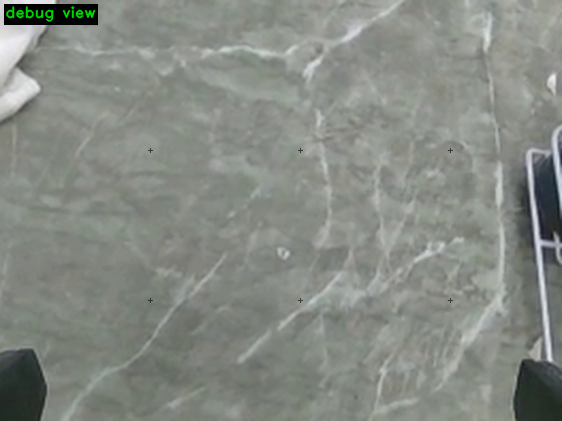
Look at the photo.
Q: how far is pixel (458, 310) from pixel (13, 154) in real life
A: ~26.6 cm
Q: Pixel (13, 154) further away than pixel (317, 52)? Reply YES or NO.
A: NO
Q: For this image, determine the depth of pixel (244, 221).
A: ~46.0 cm
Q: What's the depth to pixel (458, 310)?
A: ~49.8 cm
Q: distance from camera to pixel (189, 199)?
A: ~45.0 cm
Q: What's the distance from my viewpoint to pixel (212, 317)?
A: ~43.5 cm
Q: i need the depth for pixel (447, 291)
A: ~49.9 cm
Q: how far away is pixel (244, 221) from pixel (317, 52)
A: ~12.3 cm
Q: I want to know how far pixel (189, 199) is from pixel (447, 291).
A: ~16.6 cm
